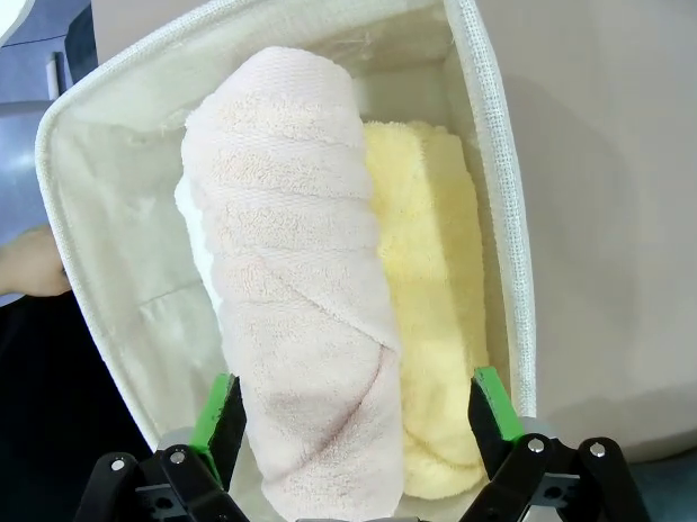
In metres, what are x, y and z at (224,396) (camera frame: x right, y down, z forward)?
(-0.039, 0.042, 0.118)

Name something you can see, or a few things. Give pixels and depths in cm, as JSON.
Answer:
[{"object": "basket", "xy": [500, 194], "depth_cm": 11.3}, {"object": "pink towel", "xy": [288, 272], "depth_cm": 14.0}]

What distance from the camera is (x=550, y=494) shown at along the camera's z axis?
85 millimetres

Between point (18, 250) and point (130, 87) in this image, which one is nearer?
point (130, 87)

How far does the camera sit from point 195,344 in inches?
10.92

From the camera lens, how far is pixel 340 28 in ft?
0.495

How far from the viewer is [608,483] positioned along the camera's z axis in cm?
7.1

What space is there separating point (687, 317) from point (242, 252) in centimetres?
28.2

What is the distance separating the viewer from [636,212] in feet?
0.671

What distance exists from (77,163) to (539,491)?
260 millimetres

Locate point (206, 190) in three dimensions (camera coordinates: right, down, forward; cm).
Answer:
(-5.1, -2.5, 14.0)

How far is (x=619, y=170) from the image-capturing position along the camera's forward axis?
201 millimetres

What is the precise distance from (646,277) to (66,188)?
0.356m

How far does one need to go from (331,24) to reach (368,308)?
11.4cm

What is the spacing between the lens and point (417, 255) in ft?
0.619

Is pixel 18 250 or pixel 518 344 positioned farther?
pixel 18 250

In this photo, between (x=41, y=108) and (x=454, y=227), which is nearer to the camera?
(x=454, y=227)

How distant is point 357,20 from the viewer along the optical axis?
0.145 metres
